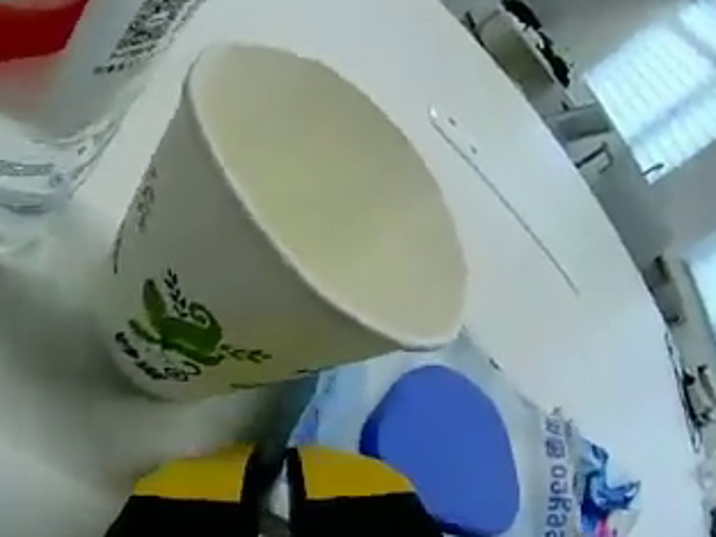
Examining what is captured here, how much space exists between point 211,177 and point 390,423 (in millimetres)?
130

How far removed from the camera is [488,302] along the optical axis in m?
0.32

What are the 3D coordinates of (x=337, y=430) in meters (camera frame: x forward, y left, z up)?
(0.157, 0.006, -0.055)

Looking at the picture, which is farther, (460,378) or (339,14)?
(339,14)

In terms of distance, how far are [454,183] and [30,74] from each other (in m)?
0.34

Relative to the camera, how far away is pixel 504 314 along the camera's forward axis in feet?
1.09

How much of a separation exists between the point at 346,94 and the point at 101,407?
0.334 feet

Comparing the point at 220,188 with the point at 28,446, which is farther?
the point at 28,446

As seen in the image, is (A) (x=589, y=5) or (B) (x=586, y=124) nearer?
(B) (x=586, y=124)

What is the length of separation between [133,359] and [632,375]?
2.281 feet

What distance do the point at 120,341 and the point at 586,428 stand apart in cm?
39.3

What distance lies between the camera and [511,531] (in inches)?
8.14

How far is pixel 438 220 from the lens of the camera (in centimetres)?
11.6

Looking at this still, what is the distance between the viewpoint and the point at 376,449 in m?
0.16

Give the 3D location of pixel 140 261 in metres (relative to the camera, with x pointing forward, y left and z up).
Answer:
(0.090, 0.043, 0.001)

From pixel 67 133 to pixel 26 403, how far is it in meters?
0.07

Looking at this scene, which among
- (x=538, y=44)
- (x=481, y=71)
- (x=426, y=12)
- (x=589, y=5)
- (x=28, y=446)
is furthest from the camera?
(x=589, y=5)

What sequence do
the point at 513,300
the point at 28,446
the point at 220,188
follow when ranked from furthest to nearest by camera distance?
the point at 513,300, the point at 28,446, the point at 220,188

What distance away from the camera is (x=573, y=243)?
2.046ft

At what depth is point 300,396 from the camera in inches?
6.40

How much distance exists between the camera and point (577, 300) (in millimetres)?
515

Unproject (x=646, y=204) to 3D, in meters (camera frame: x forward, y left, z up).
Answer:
(1.494, -1.040, 0.203)

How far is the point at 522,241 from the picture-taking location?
1.445ft
